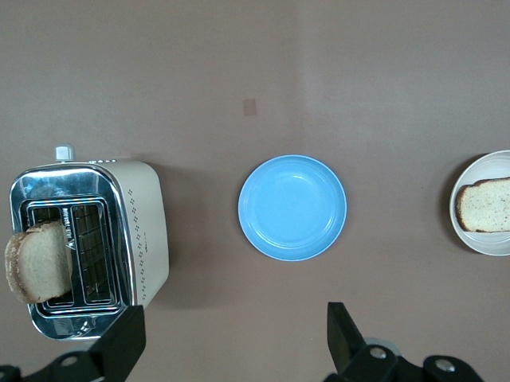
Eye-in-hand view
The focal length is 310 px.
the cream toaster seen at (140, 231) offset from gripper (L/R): Left 163 millimeters.
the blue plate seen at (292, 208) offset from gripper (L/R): Right 76 millimeters.
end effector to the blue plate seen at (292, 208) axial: 421 millimeters.
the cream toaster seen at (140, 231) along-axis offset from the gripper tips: 291 millimeters.
